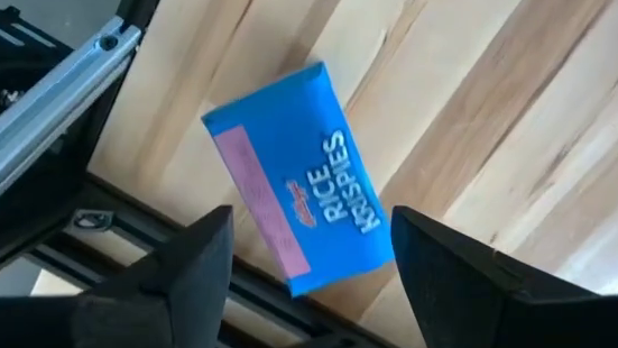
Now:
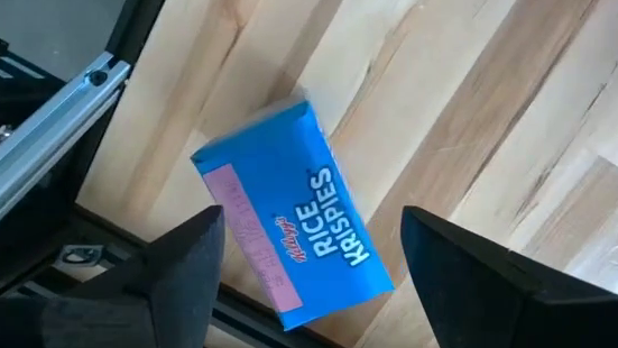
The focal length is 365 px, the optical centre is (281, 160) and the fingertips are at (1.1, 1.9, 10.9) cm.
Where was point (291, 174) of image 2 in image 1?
[303, 138]
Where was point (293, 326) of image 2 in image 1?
[299, 294]
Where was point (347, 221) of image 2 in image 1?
[358, 187]
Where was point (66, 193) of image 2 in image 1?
[78, 158]
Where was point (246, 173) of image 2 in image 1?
[257, 135]
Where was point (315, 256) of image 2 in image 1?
[325, 221]
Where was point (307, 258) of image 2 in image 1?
[317, 223]
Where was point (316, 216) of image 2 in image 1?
[328, 180]
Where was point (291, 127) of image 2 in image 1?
[304, 89]
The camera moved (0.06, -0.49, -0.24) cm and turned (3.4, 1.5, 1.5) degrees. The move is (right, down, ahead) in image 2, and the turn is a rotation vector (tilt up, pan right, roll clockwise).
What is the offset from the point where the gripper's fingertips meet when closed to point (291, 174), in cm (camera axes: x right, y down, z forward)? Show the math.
Match in image 1: (303, 138)
Lens distortion: small
Without the rotation = (303, 138) rotated by (-3.4, -1.5, -1.5) degrees = (293, 159)
Disparity in y = 159 - 174 = -15 px
Pixels from centre = 159 - 160 = -1 px
Depth = (focal length * move down - pixels from centre * move ahead) / disparity = (365 * (-0.49) - (-1) * (-0.24)) / (-15) = (-178.85 - 0.24) / (-15) = -179.09 / (-15) = 11.9 cm
Right of the camera = (x - centre x) * depth / focal length = (291 - 281) * 11.9 / 365 = 0.3 cm
Down from the camera = (y - centre y) * depth / focal length = (174 - 160) * 11.9 / 365 = 0.5 cm
Offset = (right, down, depth) - fingertips = (0.3, 0.5, 11.9) - (1.1, 1.9, 10.9) = (-0.8, -1.4, 1.0) cm
If I closed now, would that point be between the fingertips? maybe
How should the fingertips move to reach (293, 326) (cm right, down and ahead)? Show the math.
Match in image 1: (299, 294)
Lens distortion: small
Without the rotation = (299, 294) rotated by (-3.4, -1.5, -1.5) degrees = (294, 319)
Disparity in y = 319 - 326 = -7 px, too small to triangulate
Depth by eye ~ 12.5 cm
Right of the camera = (x - centre x) * depth / focal length = (293 - 281) * 12.5 / 365 = 0.4 cm
Down from the camera = (y - centre y) * depth / focal length = (326 - 160) * 12.5 / 365 = 5.7 cm
Offset = (right, down, depth) - fingertips = (0.4, 5.7, 12.5) - (1.1, 1.9, 10.9) = (-0.7, 3.8, 1.6) cm
If I closed now, would that point be between the fingertips? no
